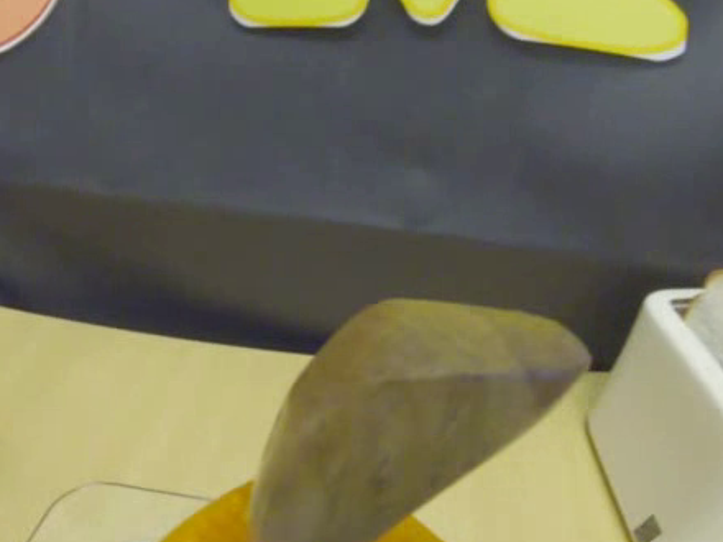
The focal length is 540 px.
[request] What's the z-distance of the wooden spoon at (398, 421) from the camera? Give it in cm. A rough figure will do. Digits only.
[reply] 8
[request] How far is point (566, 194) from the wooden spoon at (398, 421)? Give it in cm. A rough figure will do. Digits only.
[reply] 42
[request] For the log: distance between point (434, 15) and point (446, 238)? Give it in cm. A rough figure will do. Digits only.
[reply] 23
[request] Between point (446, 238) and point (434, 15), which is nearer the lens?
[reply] point (434, 15)
